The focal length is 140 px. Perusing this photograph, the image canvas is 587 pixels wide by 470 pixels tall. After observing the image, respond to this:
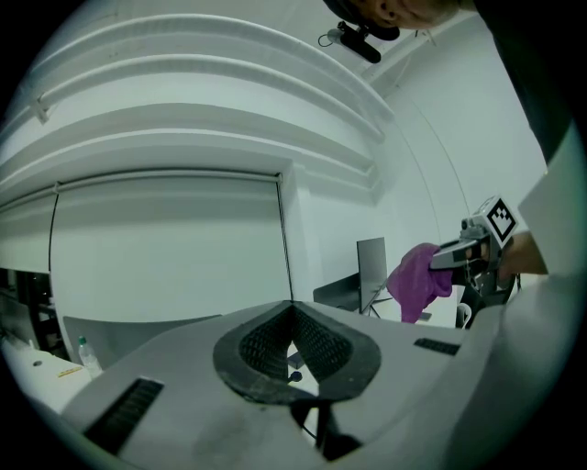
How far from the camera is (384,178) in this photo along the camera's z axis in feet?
4.099

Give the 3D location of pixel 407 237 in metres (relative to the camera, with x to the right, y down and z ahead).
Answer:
(1.121, 0.032, 1.112)

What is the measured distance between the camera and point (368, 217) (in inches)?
47.76

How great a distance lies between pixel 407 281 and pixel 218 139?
96.7 cm

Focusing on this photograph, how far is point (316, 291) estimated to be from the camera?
0.670 meters

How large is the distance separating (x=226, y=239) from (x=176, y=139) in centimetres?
61.9

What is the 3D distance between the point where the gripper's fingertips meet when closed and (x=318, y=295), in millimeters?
634

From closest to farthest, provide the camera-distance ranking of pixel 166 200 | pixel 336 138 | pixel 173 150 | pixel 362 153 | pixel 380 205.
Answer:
pixel 173 150, pixel 166 200, pixel 336 138, pixel 362 153, pixel 380 205

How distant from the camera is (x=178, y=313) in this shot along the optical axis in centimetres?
55.7

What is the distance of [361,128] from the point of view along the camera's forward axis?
817 mm

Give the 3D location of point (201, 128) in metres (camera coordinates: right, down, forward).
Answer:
(-0.529, -0.619, 0.601)

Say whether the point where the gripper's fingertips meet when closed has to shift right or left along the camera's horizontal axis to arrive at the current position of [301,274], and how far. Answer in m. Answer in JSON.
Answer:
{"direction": "right", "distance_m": 0.047}

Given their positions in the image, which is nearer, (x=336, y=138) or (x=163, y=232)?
(x=163, y=232)

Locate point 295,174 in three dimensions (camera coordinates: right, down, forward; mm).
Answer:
(24, -375, 836)

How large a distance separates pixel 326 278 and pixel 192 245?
0.818 metres

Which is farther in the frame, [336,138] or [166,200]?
[336,138]

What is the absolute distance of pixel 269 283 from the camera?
33.03 inches

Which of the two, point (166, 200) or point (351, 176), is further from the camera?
point (351, 176)

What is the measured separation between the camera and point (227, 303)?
0.697 metres

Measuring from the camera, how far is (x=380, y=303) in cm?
82.3

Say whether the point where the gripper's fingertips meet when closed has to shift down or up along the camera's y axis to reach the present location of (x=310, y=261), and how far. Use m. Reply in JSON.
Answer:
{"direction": "down", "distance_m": 0.098}

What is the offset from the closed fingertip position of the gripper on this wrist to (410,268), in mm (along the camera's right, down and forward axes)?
(207, 9, 92)

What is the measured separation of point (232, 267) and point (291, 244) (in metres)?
0.388

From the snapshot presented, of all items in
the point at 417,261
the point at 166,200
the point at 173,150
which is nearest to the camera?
the point at 417,261

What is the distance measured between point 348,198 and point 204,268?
3.816 ft

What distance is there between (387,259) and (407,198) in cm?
64.4

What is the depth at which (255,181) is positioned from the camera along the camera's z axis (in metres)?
0.924
